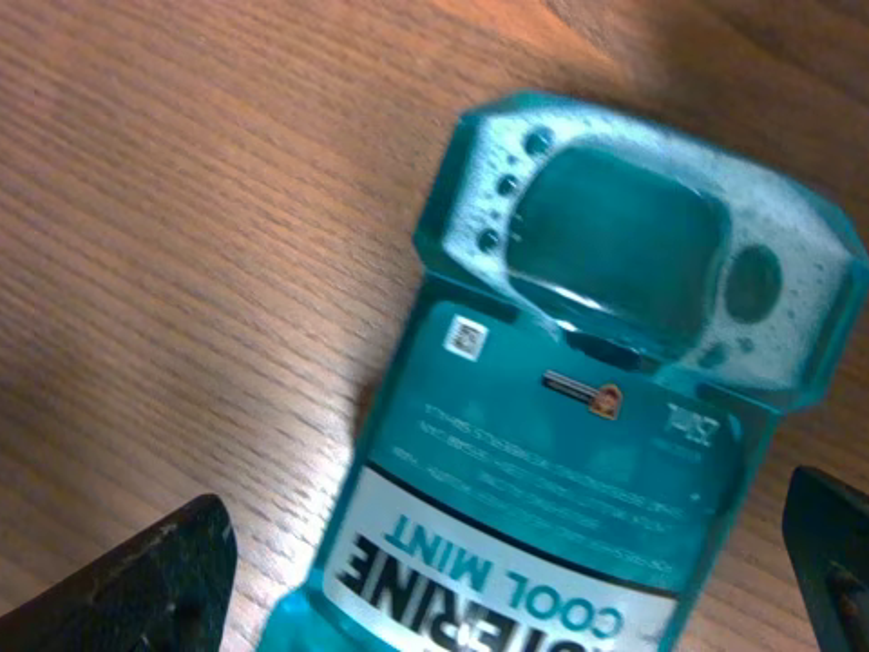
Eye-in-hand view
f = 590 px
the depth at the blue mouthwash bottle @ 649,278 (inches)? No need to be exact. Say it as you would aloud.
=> four inches
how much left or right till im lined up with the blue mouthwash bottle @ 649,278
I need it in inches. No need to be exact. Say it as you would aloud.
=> right one inch
